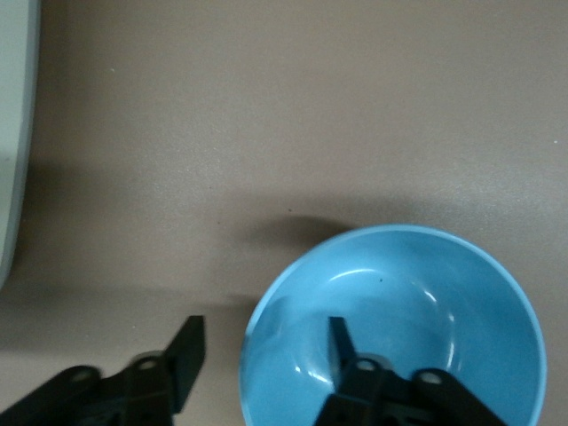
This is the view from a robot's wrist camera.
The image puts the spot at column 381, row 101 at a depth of 19.5 cm.
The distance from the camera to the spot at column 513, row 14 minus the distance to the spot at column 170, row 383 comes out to 8.3 cm.
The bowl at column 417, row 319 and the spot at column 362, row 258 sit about 5.1 cm from each other.
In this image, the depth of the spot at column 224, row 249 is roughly 19.8 cm.
